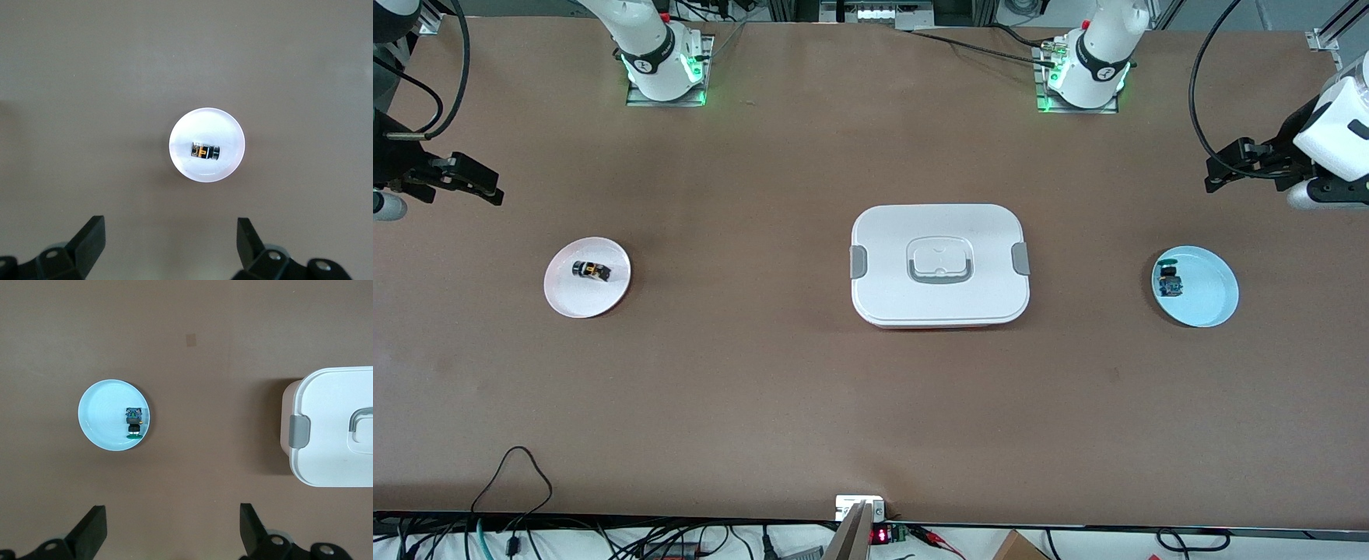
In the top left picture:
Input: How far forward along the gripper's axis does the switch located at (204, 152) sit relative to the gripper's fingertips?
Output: 37.1 cm
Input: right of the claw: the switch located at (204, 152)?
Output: Yes
